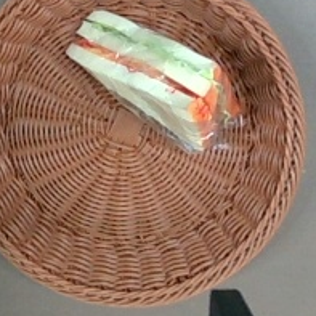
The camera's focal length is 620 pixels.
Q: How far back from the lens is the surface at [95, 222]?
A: ~0.575 m.
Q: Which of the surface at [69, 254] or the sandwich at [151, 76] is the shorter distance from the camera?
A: The sandwich at [151, 76].
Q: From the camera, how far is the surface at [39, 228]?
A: ~0.563 m.
